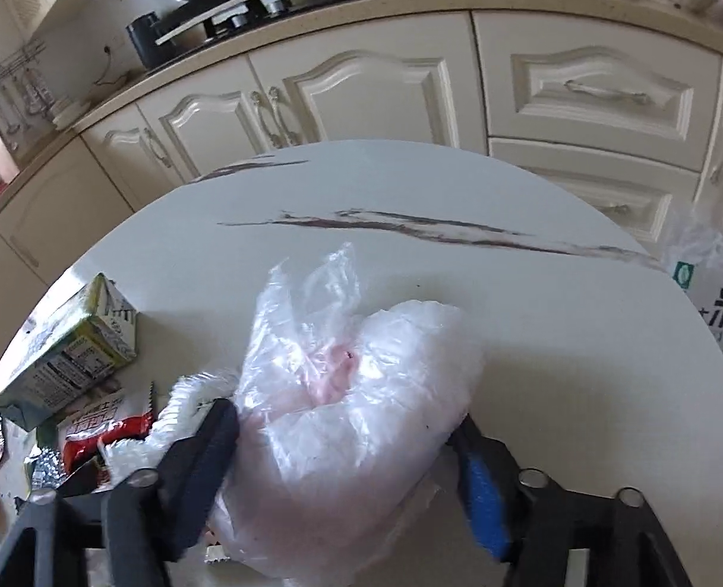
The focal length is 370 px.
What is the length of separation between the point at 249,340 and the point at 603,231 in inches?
7.80

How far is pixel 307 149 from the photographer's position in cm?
29.8

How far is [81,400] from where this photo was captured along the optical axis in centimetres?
17.5

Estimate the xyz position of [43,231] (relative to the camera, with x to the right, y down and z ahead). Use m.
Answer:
(-1.057, -0.226, 0.875)

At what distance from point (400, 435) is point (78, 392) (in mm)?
209

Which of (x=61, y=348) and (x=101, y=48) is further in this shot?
(x=101, y=48)

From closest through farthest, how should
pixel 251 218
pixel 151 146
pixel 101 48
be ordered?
pixel 251 218 → pixel 151 146 → pixel 101 48

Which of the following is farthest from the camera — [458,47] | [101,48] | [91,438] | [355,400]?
[101,48]

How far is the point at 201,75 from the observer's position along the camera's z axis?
641mm

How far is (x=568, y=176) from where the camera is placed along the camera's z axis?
0.560 metres

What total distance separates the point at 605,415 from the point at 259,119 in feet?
2.612

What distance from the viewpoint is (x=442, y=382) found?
3.76 inches

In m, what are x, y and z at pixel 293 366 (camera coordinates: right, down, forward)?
(-0.021, 0.023, 0.113)

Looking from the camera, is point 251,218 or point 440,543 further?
point 251,218

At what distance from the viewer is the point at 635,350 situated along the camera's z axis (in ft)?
0.404

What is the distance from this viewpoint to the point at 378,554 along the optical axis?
0.089m

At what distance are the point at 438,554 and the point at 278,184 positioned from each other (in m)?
0.258

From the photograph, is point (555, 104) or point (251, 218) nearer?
point (251, 218)

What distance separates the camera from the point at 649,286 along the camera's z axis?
13.9 centimetres

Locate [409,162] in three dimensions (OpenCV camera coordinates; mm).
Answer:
(34, -92, 245)

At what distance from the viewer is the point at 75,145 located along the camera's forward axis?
922 mm

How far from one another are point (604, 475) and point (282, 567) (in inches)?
4.44

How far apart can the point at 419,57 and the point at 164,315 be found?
21.04 inches
